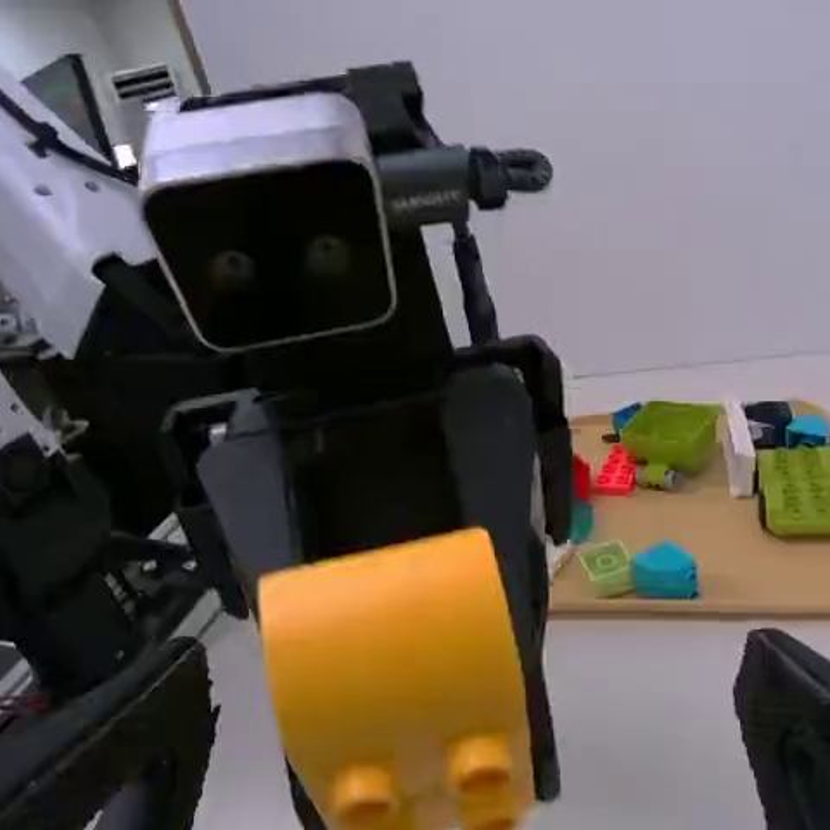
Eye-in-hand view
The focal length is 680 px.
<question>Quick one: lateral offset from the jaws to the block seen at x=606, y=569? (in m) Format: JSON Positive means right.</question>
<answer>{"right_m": 0.089}</answer>
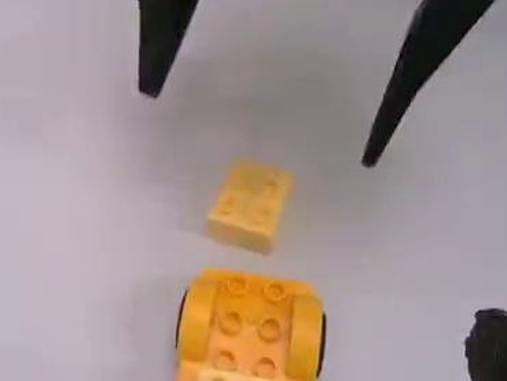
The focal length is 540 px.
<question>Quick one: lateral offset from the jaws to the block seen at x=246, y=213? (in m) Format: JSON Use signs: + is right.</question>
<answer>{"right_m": 0.018}</answer>
